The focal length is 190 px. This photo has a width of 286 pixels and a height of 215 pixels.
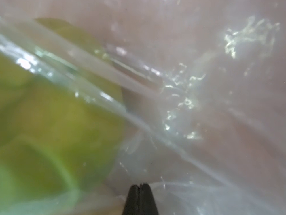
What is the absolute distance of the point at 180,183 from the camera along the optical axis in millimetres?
103

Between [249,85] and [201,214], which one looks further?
[201,214]

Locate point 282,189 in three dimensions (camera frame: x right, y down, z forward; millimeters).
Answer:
(52, 28, 77)

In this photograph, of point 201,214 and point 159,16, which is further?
point 201,214

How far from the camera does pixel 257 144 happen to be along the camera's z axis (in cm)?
7.5

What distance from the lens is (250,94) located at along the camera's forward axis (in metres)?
0.07

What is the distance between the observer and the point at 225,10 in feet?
0.20

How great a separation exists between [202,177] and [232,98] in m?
0.04

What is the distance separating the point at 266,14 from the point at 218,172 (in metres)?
0.06

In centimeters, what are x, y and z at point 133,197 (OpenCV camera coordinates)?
(-0.4, 3.6, 8.9)

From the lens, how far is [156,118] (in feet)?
0.31

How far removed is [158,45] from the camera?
0.262 ft

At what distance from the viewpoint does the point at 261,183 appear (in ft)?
0.26

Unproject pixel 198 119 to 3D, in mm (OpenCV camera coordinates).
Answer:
(23, 4, 84)

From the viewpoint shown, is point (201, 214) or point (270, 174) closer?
point (270, 174)

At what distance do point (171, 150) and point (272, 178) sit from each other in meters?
0.04

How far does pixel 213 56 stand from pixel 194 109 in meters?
0.02

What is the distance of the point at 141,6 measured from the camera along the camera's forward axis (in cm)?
7.7

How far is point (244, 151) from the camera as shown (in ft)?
0.26

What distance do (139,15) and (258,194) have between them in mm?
84
